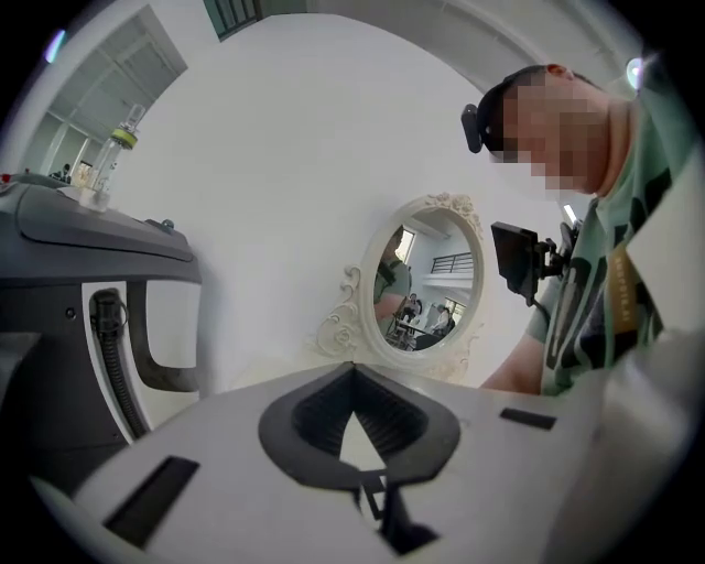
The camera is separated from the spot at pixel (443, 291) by 24.4 in.
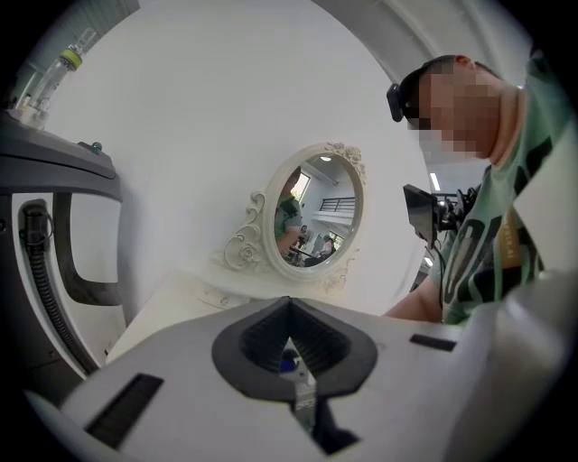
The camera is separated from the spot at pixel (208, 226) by 18.7 in.
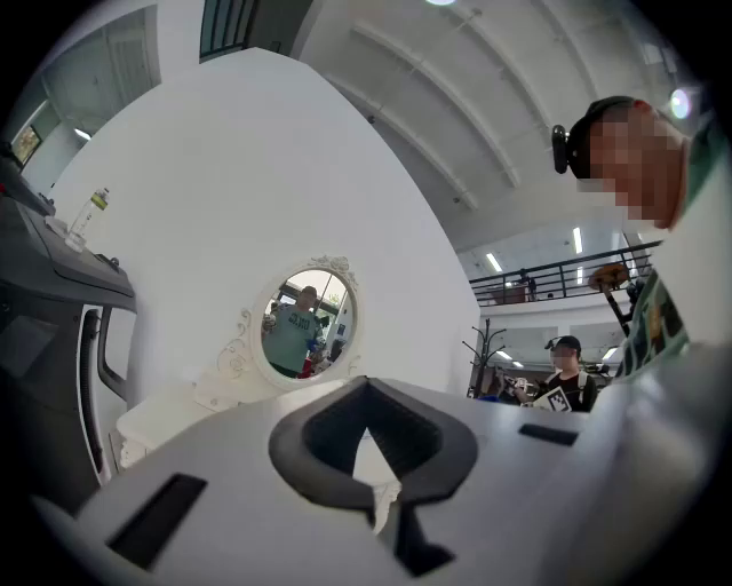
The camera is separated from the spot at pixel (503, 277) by 135.6 in.
